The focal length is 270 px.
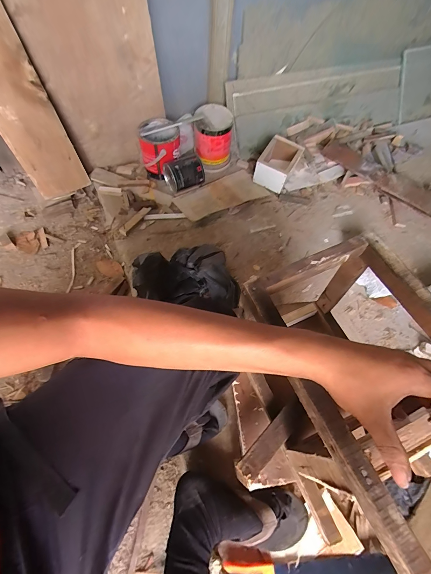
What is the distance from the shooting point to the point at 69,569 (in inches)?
12.28

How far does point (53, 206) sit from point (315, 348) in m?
1.086

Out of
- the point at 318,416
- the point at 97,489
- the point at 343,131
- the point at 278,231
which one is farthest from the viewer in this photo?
the point at 343,131

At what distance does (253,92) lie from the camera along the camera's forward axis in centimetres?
112.1

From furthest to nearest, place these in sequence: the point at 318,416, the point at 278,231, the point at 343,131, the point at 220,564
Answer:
the point at 343,131 → the point at 278,231 → the point at 220,564 → the point at 318,416

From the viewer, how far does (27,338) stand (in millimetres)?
227

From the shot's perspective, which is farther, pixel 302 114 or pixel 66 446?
pixel 302 114

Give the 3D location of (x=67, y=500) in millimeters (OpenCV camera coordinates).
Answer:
(-173, 250, 320)

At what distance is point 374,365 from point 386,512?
12.7 cm

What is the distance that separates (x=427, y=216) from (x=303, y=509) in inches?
42.40

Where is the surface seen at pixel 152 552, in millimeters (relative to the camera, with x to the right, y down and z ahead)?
(-136, 575, 593)

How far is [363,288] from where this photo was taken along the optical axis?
0.898m

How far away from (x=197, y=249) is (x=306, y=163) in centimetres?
69.2

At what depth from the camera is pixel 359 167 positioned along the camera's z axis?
1.139 metres

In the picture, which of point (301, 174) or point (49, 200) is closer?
point (49, 200)

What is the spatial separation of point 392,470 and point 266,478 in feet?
0.887

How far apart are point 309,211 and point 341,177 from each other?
23.6 cm

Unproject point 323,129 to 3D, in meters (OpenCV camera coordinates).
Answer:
(0.483, -0.704, 1.222)

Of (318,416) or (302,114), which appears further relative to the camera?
(302,114)

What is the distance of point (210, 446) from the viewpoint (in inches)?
25.84

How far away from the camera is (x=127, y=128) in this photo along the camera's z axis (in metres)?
1.012

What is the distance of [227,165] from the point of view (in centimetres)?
114.4

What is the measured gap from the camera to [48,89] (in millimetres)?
892
